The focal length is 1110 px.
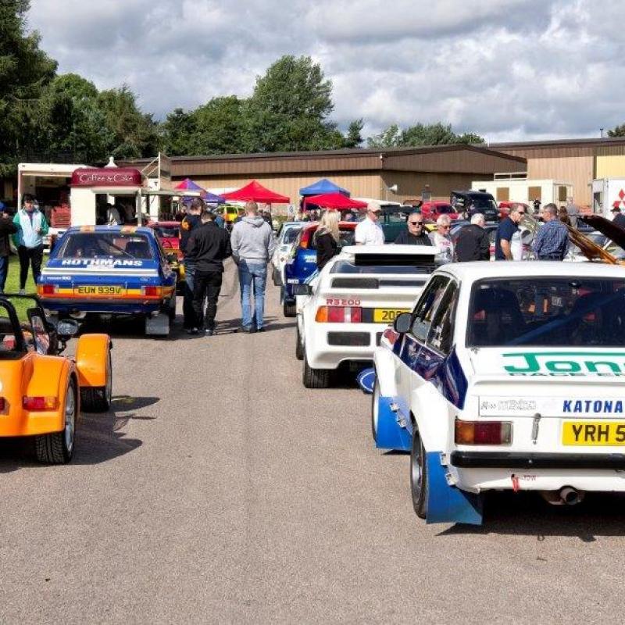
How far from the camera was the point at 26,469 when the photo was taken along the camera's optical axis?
777 centimetres

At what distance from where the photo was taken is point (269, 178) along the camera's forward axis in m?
67.1

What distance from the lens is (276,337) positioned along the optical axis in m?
16.4

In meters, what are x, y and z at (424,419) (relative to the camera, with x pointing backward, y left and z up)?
(-6.23, -0.63, -0.60)

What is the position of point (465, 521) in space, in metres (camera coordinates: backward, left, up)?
(-6.07, -0.84, -1.15)

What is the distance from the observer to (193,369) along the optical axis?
1294 cm

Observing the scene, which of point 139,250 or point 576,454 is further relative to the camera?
point 139,250

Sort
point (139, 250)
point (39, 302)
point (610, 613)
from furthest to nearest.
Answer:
point (139, 250) > point (39, 302) > point (610, 613)

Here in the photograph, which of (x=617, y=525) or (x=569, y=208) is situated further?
(x=569, y=208)

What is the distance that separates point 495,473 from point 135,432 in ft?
13.7

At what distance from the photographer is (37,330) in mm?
9008

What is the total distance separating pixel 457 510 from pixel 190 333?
1112 cm

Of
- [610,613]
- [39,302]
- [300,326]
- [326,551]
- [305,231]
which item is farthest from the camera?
[305,231]

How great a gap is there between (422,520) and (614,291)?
1.76m

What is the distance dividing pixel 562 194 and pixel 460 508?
45.3 m

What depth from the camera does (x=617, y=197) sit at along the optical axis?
32.0 m

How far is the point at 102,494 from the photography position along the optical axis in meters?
7.07

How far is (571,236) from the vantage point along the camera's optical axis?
38.4ft

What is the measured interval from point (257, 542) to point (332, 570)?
63 centimetres

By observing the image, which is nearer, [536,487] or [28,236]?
[536,487]

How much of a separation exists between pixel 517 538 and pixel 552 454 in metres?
0.70

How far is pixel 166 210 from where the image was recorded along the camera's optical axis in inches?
1622

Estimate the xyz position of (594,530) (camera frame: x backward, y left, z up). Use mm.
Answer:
(-6305, -1608, -1243)
